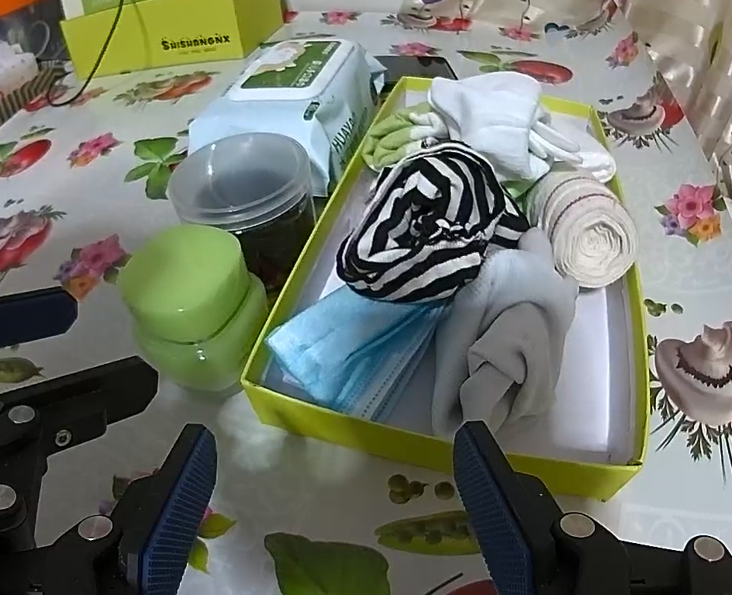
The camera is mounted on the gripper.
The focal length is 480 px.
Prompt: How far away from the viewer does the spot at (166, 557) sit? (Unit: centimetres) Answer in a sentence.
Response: The spot at (166, 557) lies at roughly 7.2 centimetres from the camera.

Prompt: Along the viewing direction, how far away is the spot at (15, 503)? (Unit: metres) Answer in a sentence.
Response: The depth of the spot at (15, 503) is 0.068 metres.

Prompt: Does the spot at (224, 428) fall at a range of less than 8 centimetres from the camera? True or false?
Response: false

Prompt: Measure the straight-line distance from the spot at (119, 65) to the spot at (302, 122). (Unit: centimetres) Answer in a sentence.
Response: The spot at (119, 65) and the spot at (302, 122) are 43.9 centimetres apart.

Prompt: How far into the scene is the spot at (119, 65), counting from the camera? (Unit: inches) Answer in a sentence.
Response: The depth of the spot at (119, 65) is 20.3 inches.

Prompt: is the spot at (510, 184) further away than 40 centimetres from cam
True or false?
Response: false

